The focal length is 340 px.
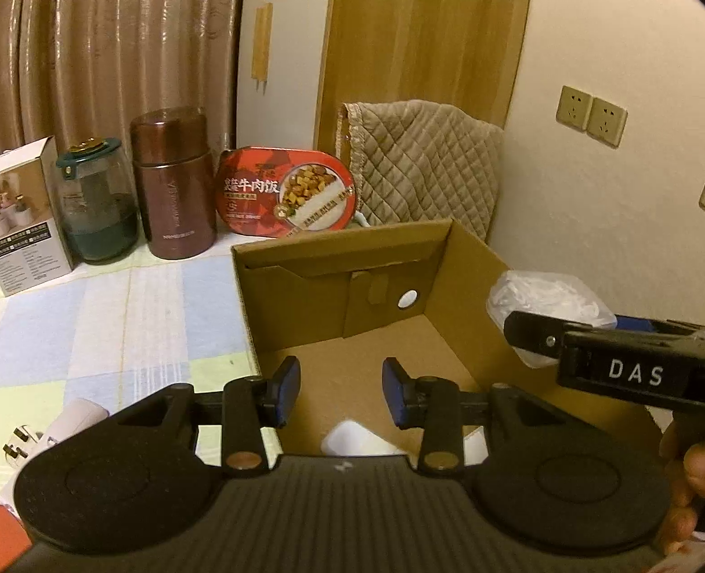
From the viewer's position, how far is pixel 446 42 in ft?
1.71

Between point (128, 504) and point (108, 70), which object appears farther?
point (108, 70)

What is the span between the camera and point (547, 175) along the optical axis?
0.67 meters

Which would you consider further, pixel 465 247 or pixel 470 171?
pixel 470 171

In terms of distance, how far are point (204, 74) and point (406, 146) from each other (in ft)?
3.19

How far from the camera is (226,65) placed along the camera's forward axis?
39.06 inches

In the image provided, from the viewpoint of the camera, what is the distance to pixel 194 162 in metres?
0.37

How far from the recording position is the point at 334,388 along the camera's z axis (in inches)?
12.05

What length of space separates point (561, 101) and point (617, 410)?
0.70 m

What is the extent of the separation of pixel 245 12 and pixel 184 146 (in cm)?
89.6

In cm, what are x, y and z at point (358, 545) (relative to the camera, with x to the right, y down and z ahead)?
(0.1, 4.0, 4.1)

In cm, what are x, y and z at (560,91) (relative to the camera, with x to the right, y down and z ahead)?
(47.5, -43.7, 56.1)

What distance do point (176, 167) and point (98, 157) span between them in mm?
114

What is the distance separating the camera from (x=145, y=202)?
1.228ft

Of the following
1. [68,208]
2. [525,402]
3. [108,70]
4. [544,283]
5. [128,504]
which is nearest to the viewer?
[128,504]

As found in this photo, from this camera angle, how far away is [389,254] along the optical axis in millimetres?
304

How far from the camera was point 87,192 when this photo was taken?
323 millimetres

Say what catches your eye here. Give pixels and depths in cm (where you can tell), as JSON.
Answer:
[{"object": "green-lidded glass jar", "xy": [97, 203]}, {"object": "white carton", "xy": [23, 217]}, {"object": "open cardboard box", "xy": [470, 271], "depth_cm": 31.2}, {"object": "red meal tub", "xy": [287, 196], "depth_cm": 46.2}, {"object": "white plug adapter", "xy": [54, 429]}, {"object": "brown canister", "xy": [174, 185], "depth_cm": 36.7}]
